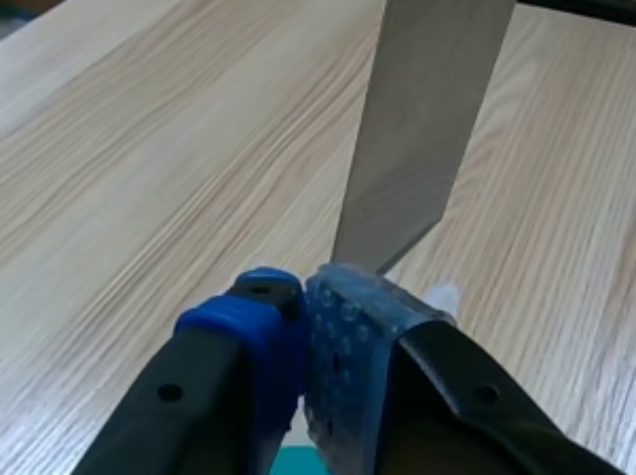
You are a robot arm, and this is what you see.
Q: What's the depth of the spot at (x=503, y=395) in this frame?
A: around 9.0 cm
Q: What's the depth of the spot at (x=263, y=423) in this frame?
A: around 10.7 cm
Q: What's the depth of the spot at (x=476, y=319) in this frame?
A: around 36.1 cm
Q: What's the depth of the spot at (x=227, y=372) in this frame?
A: around 9.3 cm
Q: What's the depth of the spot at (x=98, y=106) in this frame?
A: around 47.9 cm
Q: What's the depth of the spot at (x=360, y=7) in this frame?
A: around 60.1 cm
